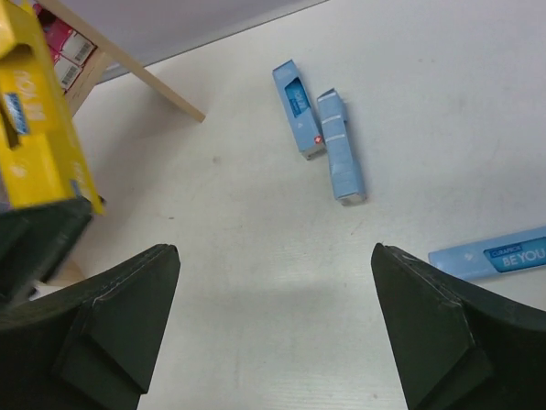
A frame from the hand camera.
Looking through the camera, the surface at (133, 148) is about 0.731 m away.
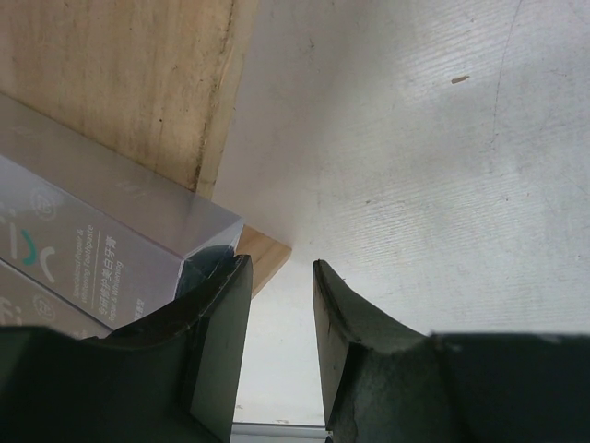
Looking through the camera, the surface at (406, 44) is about 0.284 m away.
